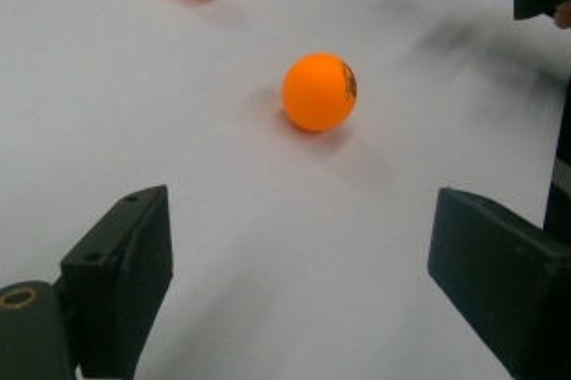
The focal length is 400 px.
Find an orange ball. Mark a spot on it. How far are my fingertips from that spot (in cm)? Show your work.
Where the fingertips would meet: at (296, 215), depth ≈ 11.2 cm
Orange ball: at (318, 83), depth ≈ 19.9 cm
Ahead = object depth - fingertip depth = 19.9 - 11.2 = 8.7 cm
Right of the fingertips ≈ 1.9 cm
Down from the fingertips ≈ -6.4 cm
Distance = sqrt(ahead^2 + right^2 + down^2) = sqrt(8.7^2 + 1.9^2 + (-6.4)^2) = 11.0 cm
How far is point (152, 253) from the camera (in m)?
0.087
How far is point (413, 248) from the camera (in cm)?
19.3
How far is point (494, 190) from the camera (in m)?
0.236
